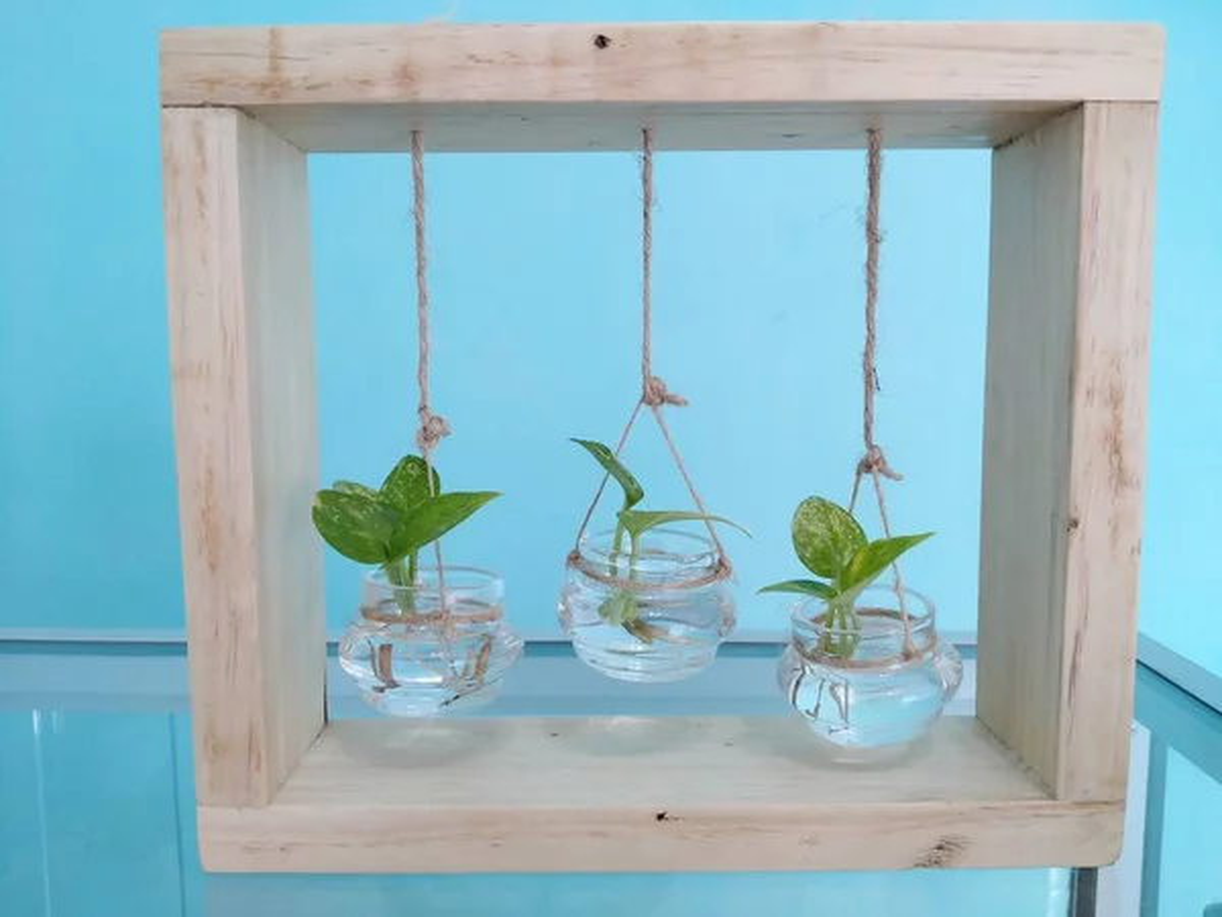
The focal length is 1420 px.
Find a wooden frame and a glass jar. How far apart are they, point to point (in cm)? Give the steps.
Wooden frame: pixel (715, 765), depth ≈ 50.2 cm
Glass jar: pixel (868, 673), depth ≈ 47.4 cm
Gap in the image plane ≈ 6.1 cm
Depth gap = 50.2 - 47.4 = 2.8 cm
Distance = √(gap in the image plane² + depth gap²) = √(6.1² + 2.8²) = 6.7 cm
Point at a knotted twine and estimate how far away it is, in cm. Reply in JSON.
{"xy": [870, 369], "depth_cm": 47.7}
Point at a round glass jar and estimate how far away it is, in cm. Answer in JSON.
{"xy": [430, 642], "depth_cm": 48.5}
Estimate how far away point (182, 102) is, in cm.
44.6
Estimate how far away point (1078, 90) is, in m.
0.45
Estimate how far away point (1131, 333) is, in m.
0.45
